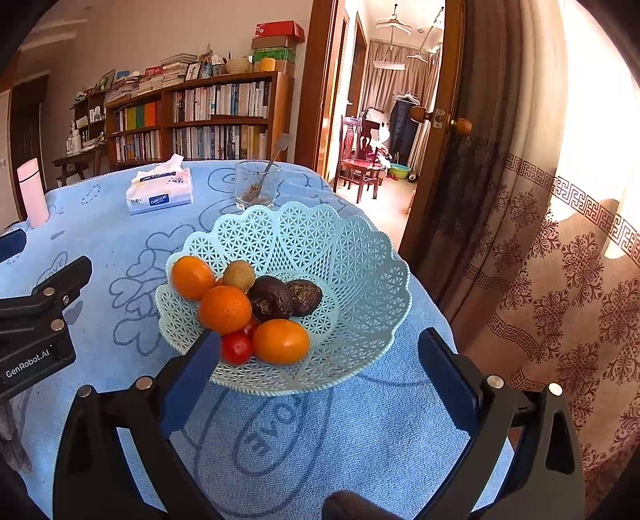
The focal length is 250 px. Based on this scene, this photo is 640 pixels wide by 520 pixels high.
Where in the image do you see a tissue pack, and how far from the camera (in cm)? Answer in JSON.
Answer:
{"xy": [160, 192], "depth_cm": 35.2}

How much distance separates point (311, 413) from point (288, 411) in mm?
17

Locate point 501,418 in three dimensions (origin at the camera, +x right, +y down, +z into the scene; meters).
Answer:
(0.053, 0.045, 0.045)

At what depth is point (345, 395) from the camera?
166 mm

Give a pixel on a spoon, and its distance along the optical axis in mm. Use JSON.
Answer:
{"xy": [256, 186], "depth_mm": 360}

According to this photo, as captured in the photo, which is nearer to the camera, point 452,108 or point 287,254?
point 287,254

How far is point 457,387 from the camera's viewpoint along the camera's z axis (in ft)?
0.22

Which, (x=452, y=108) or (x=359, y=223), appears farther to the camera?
(x=452, y=108)

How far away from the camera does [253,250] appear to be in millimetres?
275

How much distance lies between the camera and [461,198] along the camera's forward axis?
848 millimetres

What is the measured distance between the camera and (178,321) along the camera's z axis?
0.557 feet

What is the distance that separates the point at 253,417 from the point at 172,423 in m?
0.11

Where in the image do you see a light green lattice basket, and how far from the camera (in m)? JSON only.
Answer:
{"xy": [360, 256], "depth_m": 0.251}

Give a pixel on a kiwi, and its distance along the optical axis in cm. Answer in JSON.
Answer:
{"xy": [239, 275], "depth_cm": 18.3}

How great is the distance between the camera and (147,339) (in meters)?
0.18

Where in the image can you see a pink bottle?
(33, 192)

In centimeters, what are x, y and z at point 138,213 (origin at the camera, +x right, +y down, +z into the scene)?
(-31.6, -8.5, 34.6)

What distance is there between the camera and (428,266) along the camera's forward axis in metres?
1.05

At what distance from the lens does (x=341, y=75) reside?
6.255ft

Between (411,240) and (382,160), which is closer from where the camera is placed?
(411,240)

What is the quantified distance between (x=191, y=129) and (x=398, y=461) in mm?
1701

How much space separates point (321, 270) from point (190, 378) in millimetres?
204

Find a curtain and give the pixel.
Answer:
(560, 260)
